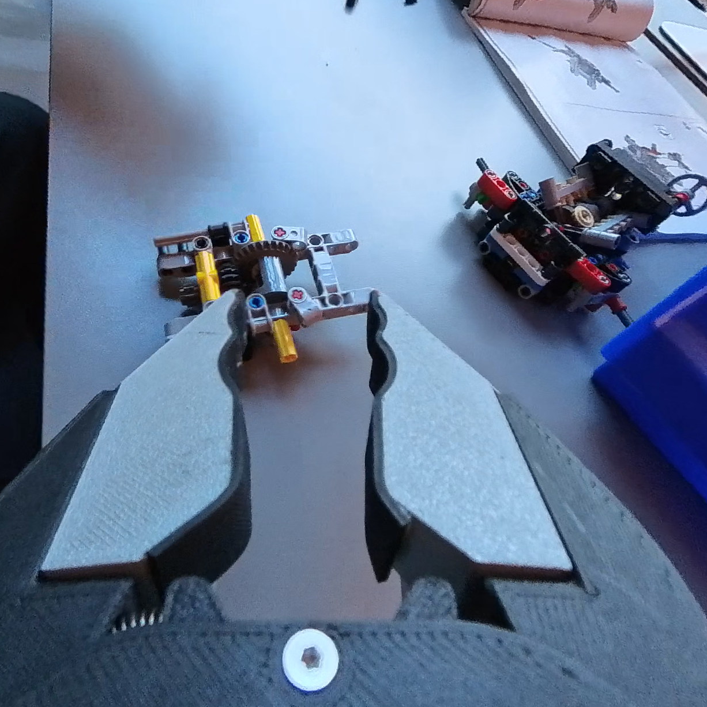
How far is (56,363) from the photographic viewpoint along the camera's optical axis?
0.160m

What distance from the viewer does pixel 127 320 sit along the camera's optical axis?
0.583 feet

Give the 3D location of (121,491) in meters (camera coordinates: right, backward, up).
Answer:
(-0.037, -0.070, -0.021)

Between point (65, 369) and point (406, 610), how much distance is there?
0.502ft

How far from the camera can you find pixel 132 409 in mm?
85

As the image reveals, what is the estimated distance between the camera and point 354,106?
11.84 inches

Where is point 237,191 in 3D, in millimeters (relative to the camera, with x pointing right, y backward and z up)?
(-61, -231, 83)

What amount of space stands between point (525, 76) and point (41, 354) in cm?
40.9

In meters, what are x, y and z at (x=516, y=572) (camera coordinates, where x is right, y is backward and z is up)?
(0.021, -0.066, -0.029)

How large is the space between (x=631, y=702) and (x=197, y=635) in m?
0.047

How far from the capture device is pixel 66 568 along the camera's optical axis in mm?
59

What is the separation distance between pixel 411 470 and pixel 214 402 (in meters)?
0.039

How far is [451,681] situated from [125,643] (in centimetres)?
3.5

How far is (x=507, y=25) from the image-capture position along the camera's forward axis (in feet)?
1.410

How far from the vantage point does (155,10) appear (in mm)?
286

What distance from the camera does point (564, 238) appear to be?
0.772 feet

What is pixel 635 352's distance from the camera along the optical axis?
0.665 feet

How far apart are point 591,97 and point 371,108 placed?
0.693ft
